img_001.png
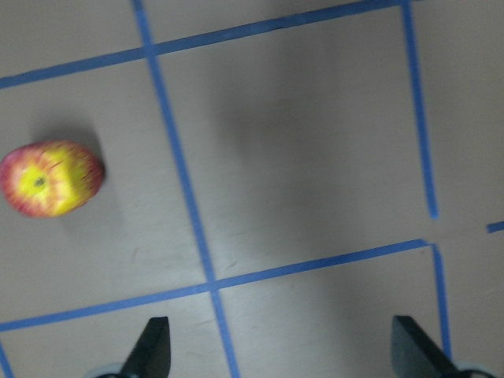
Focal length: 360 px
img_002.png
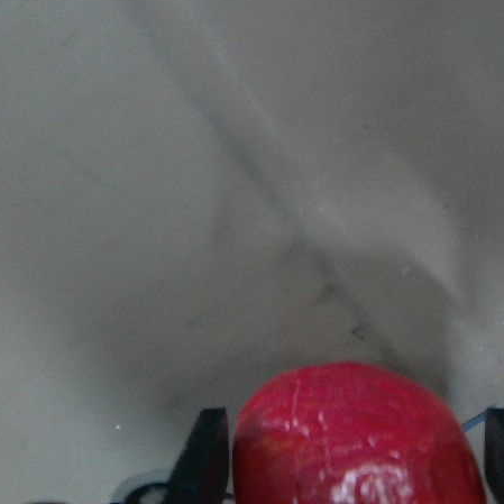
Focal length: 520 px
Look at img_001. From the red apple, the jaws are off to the right as seen in the photo.
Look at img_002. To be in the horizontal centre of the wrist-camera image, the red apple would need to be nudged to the left.
